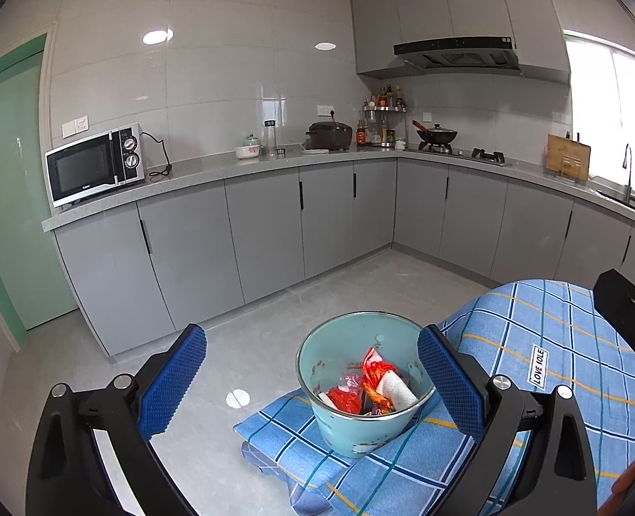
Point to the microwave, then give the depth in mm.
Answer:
(94, 165), 762 mm

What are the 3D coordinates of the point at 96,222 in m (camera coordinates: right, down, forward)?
(-0.848, -0.135, 0.749)

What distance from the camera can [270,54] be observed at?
1.432 meters

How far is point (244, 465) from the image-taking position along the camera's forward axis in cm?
65.4

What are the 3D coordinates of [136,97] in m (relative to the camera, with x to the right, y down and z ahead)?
(-1.044, -0.929, 1.047)

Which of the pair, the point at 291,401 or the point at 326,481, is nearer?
the point at 326,481

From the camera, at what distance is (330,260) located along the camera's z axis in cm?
165.3

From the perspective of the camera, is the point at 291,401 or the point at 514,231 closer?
the point at 291,401

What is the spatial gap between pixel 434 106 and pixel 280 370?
224.6cm

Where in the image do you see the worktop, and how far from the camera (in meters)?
(242, 167), 1.072 meters

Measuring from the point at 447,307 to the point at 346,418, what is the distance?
4.323ft

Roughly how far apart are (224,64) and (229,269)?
1.308 meters

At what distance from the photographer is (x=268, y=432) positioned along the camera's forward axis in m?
0.465

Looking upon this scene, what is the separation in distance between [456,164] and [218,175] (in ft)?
4.389

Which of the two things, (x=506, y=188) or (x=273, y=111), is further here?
(x=273, y=111)

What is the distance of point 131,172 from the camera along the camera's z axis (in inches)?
34.30

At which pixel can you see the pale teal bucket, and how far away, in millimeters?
(364, 383), 441 millimeters

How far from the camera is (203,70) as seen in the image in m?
1.227

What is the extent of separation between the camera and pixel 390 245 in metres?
2.039

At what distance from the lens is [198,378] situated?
99.1cm
